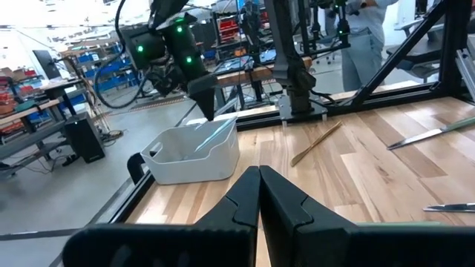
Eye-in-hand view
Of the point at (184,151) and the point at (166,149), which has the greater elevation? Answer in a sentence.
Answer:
It's the point at (166,149).
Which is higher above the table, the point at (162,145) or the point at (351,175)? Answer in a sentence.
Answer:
It's the point at (162,145).
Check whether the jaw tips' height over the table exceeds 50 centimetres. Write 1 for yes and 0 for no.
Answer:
0
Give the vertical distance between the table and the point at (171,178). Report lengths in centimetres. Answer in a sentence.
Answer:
It's 1.5 centimetres up.
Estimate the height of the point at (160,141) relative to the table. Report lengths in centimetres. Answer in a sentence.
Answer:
It's 6.1 centimetres up.
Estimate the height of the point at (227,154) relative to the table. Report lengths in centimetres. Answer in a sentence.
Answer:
It's 4.7 centimetres up.
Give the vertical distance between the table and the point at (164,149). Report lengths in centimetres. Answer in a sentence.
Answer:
Its height is 4.1 centimetres.
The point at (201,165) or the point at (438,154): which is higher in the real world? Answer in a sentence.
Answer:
The point at (201,165) is higher.
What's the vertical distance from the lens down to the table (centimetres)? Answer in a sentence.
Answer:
It's 27.0 centimetres up.
